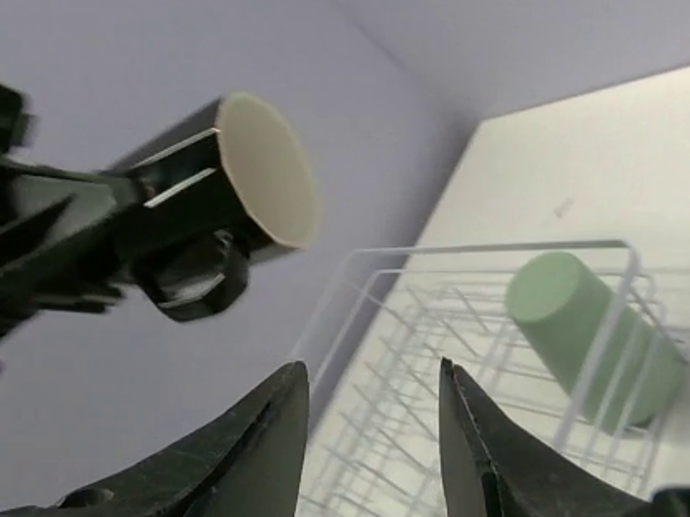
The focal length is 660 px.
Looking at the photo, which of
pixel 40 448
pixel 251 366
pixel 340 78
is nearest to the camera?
pixel 40 448

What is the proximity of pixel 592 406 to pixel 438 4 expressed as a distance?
21.01 inches

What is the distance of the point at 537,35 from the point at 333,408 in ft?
1.684

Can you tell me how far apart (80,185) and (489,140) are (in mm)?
672

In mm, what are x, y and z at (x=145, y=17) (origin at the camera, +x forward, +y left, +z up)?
(777, 226, 273)

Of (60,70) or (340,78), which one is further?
(340,78)

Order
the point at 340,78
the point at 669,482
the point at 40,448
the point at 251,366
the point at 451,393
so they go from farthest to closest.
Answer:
the point at 340,78
the point at 251,366
the point at 40,448
the point at 669,482
the point at 451,393

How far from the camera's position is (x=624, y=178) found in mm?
643

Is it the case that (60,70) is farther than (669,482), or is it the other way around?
(60,70)

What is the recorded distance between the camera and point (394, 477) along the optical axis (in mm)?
661

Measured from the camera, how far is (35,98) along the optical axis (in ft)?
2.363

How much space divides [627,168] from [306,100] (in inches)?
16.52

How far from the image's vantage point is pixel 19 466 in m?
0.701

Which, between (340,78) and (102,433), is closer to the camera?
(102,433)

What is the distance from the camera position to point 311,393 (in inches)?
33.85

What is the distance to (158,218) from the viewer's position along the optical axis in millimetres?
314

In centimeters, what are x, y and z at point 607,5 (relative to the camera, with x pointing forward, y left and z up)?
(65.5, -26.6, 25.6)

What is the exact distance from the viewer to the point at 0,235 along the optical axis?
0.333 metres

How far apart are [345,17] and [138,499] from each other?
2.949 ft

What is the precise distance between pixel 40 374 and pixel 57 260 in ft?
1.450

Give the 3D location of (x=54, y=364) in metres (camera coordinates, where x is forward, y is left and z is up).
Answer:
(0.720, 0.313, -0.116)

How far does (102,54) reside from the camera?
2.473 feet

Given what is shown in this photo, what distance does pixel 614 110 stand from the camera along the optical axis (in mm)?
720
